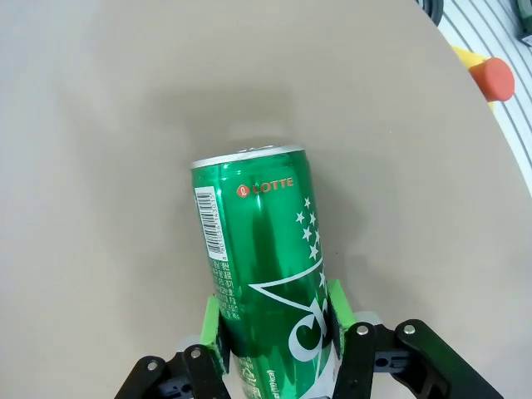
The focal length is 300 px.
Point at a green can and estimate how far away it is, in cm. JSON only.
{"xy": [255, 201], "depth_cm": 11.2}
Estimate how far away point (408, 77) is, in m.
0.15
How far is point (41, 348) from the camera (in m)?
0.17
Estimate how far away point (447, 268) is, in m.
0.17
